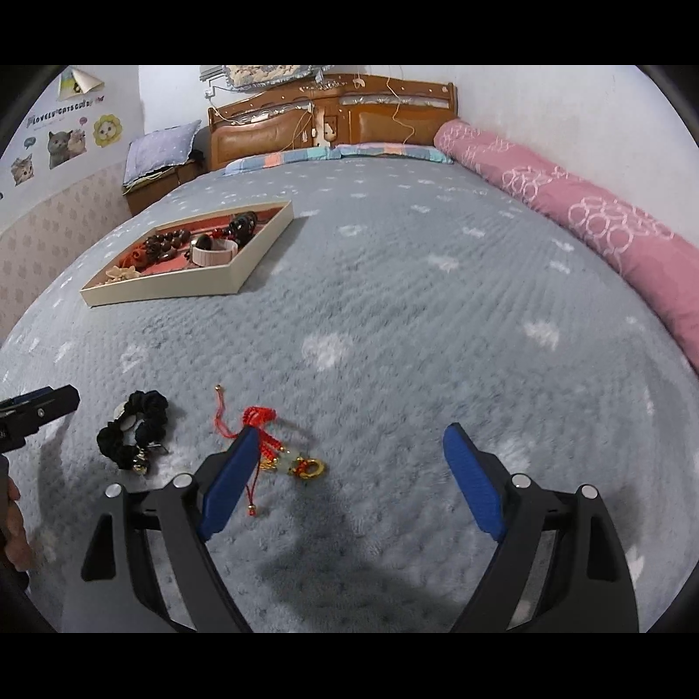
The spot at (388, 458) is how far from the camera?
Looks like 13.2 centimetres.
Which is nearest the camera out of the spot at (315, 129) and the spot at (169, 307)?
I'd say the spot at (169, 307).
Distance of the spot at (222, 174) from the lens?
Close to 119.7 centimetres.
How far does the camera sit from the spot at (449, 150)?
That's 110.0 centimetres.
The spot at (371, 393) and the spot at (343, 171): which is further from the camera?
My answer is the spot at (343, 171).
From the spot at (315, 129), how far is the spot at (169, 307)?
Roughly 179.3 centimetres in a straight line.
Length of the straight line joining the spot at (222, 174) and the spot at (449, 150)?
Straight line: 130.1 centimetres.
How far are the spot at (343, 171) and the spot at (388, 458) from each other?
Somewhere around 100.1 centimetres.
